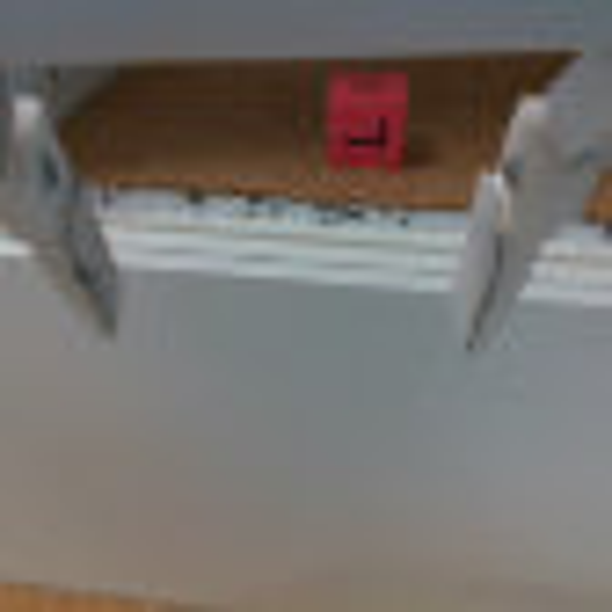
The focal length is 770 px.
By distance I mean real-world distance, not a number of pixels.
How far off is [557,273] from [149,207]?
185 millimetres

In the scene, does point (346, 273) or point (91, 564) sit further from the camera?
point (91, 564)

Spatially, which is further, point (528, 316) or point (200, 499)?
point (200, 499)

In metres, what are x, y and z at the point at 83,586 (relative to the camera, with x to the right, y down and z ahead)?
(-0.136, 0.166, 0.458)

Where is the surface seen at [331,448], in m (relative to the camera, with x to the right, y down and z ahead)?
(0.009, 0.067, 0.360)

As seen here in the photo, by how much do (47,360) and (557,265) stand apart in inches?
9.07

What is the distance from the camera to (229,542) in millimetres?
414

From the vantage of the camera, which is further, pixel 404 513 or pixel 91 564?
pixel 91 564

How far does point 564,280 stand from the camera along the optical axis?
12.12 inches

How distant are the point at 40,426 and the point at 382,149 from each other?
216mm

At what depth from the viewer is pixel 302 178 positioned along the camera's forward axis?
14.17 inches

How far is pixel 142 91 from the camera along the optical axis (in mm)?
460

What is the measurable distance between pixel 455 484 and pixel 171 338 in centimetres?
14.9

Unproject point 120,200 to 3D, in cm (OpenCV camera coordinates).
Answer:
(-9.2, -5.1, 36.4)

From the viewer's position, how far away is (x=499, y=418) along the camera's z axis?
1.098 ft

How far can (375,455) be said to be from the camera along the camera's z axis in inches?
14.13

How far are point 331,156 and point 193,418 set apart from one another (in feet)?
0.464

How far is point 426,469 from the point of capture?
35.9cm

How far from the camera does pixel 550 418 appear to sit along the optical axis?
1.082 feet

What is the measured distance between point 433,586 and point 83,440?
197 mm

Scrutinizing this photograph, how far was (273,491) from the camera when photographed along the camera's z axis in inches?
15.14

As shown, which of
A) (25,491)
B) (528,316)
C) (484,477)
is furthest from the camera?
(25,491)

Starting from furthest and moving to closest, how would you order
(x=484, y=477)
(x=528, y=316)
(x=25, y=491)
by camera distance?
(x=25, y=491) > (x=484, y=477) > (x=528, y=316)
